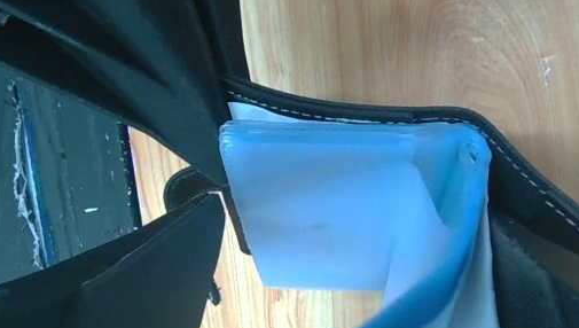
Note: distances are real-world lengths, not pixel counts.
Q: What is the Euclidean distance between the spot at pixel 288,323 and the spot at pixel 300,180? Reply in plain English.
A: Around 4.9 in.
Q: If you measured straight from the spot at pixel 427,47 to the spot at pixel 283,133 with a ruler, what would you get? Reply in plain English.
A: Around 3.5 in, point to point.
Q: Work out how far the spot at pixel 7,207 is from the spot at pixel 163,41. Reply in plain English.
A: Around 9.2 in.
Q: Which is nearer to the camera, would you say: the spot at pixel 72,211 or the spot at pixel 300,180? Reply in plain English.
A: That would be the spot at pixel 300,180.
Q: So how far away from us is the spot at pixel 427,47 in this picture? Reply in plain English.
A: Approximately 7.4 in.
